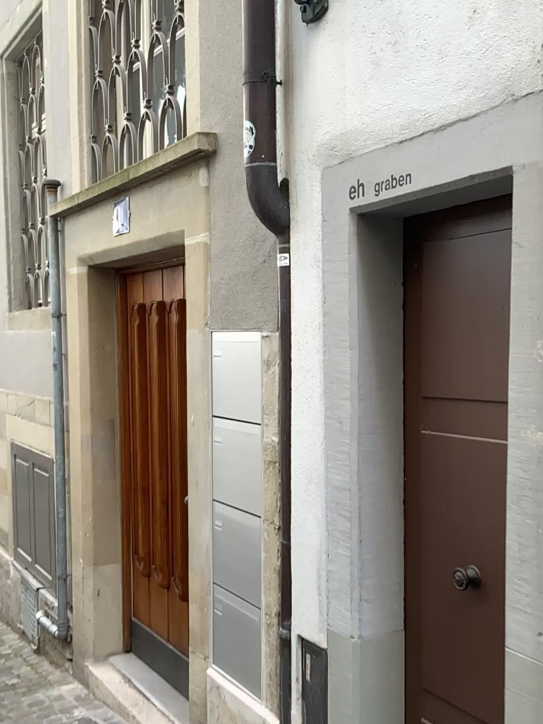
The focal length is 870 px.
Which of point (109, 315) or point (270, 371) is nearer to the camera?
point (270, 371)

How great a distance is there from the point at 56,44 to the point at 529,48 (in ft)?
12.8

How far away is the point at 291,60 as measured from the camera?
8.42ft

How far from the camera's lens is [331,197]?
7.98ft

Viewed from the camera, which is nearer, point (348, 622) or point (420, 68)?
point (420, 68)

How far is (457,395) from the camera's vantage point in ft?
7.37

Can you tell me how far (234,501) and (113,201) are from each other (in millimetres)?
1687

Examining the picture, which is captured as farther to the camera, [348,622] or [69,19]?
[69,19]

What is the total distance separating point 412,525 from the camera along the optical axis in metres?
2.47

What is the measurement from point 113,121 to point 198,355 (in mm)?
1598

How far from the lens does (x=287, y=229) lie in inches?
105

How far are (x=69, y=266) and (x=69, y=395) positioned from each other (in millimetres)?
694

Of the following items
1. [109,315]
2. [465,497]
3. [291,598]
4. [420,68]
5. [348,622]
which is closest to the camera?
[420,68]

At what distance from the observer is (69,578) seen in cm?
484

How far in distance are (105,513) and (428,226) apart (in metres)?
2.89

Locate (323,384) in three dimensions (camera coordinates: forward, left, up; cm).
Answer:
(247, -15, -6)

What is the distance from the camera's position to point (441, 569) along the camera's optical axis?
233cm

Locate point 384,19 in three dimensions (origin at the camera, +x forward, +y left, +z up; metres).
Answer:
(2.20, -0.28, 0.85)

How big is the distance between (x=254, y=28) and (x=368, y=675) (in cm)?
190

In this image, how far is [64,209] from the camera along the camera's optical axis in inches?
190

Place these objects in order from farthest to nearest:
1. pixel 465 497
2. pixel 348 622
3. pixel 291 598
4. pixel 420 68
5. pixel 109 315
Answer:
pixel 109 315, pixel 291 598, pixel 348 622, pixel 465 497, pixel 420 68

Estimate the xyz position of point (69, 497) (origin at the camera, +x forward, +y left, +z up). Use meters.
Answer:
(4.77, 1.11, -0.74)

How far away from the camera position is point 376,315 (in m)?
2.42
